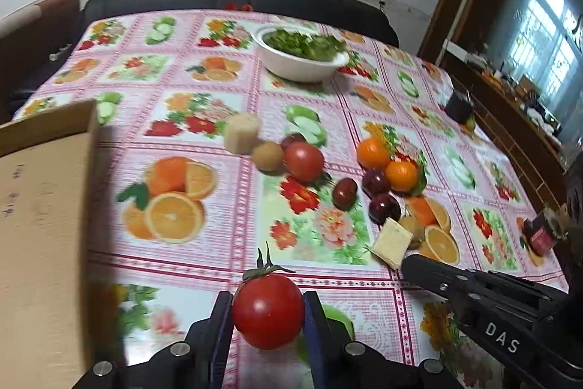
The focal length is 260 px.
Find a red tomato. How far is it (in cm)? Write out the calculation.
Position in the image: (269, 304)
Edge pixels: (259, 277), (278, 347)
Span in the image = sqrt((278 - 259)^2 + (347 - 277)^2) = 73 px
Real span: about 3.2 cm
Depth = focal length * real span / span in the image = 260 * 3.2 / 73 = 11.4 cm
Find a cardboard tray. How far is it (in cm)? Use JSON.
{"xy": [40, 194], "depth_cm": 16.8}
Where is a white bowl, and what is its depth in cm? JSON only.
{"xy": [293, 68], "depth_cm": 30.1}
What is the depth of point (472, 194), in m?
0.277
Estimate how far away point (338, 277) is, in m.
0.182
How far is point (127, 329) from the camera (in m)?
0.137
